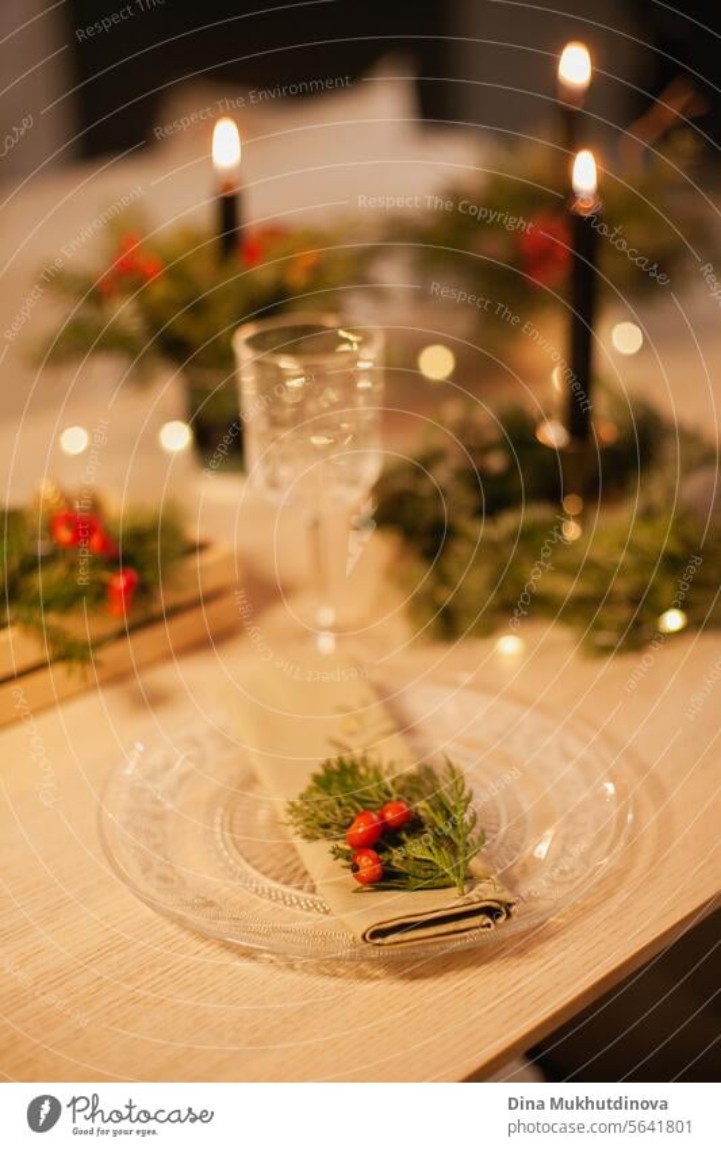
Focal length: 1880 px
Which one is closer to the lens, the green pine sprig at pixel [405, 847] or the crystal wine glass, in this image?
green pine sprig
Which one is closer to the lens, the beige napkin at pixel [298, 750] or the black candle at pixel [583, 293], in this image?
beige napkin
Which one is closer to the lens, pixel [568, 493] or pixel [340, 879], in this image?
pixel [340, 879]
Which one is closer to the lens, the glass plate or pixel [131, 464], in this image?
glass plate
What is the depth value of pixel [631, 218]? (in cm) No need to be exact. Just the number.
151
